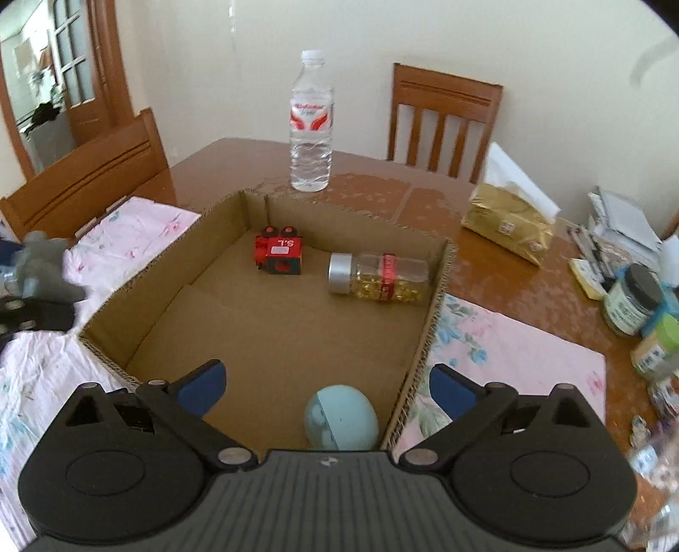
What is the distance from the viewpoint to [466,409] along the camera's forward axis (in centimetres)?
9.8

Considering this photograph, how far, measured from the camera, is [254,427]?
0.224 m

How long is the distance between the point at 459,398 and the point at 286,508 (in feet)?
0.269

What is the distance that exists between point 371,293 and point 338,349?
0.201ft

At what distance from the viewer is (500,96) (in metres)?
0.789

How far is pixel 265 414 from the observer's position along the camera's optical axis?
0.231 meters

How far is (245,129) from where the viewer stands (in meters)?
1.369

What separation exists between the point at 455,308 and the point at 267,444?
23.1cm

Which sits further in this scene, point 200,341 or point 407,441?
point 200,341

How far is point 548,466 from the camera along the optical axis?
0.145 feet

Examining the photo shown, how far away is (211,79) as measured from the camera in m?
1.219

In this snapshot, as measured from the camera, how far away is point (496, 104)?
2.662ft

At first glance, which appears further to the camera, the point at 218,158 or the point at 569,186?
the point at 569,186

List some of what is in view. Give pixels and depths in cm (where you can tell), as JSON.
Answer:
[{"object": "silver lid", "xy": [340, 274], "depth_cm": 28.7}, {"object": "water bottle", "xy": [311, 123]}, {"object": "red toy vehicle", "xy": [278, 255], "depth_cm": 31.5}, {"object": "brown table", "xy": [488, 272], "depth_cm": 36.1}, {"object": "pale blue ball", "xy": [342, 418], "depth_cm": 20.6}, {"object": "gold tissue pack", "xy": [509, 225], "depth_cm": 36.5}]

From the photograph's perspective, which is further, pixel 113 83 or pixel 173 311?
pixel 113 83

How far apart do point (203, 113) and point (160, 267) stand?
4.999 feet

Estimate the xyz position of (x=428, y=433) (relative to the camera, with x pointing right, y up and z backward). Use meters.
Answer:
(0.081, -0.116, -0.231)

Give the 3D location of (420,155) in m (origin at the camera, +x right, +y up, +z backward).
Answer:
(0.343, 0.508, -1.074)
